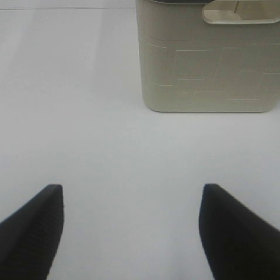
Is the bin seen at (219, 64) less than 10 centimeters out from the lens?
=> no
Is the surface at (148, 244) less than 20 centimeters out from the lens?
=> no
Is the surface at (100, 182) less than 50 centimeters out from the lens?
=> yes
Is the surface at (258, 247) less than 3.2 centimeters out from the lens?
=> no
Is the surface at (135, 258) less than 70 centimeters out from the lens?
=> yes
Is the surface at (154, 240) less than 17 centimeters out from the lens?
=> no
